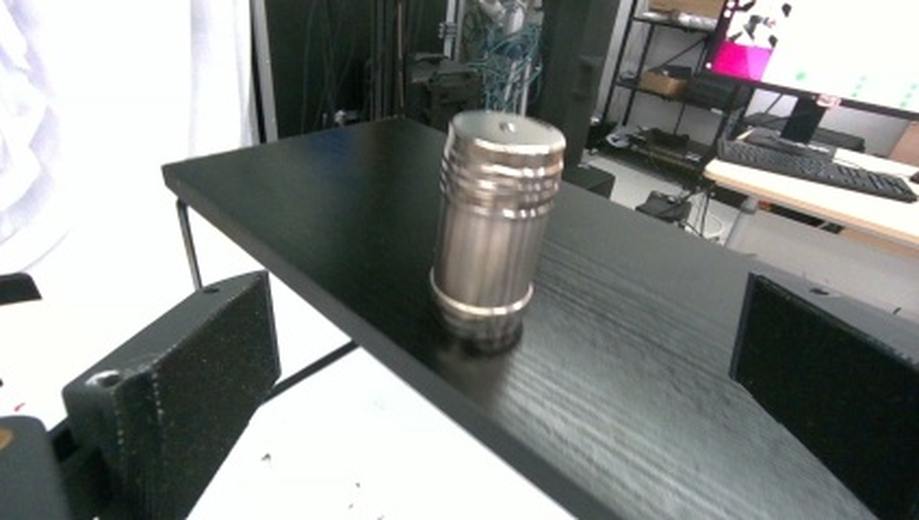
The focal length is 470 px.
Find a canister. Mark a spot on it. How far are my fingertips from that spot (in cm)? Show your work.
Where the fingertips would meet: pixel (496, 286), depth ≈ 11.2 cm
Canister: pixel (497, 226), depth ≈ 15.8 cm
Forward = object depth - fingertip depth = 15.8 - 11.2 = 4.6 cm
Right of the fingertips ≈ 0.4 cm
Down from the fingertips ≈ -1.7 cm
Distance = √(forward² + right² + down²) = √(4.6² + 0.4² + (-1.7)²) = 4.9 cm
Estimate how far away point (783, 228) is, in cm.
147.2
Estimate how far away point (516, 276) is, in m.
0.171
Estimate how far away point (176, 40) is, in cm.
149.1
